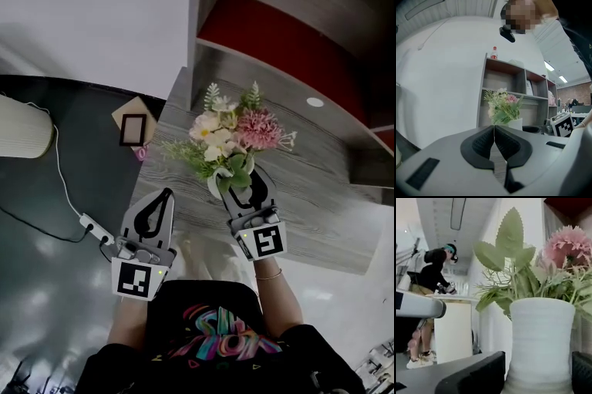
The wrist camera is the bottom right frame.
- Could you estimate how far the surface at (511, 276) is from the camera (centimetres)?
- Its depth is about 10.5 cm.
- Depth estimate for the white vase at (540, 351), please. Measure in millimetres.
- About 74 mm from the camera.
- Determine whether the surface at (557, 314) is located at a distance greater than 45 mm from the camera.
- Yes.
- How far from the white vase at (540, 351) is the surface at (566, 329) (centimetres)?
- My estimate is 2.4 cm.
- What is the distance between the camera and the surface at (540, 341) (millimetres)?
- Somewhere near 75 mm.
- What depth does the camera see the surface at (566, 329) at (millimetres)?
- 75 mm.
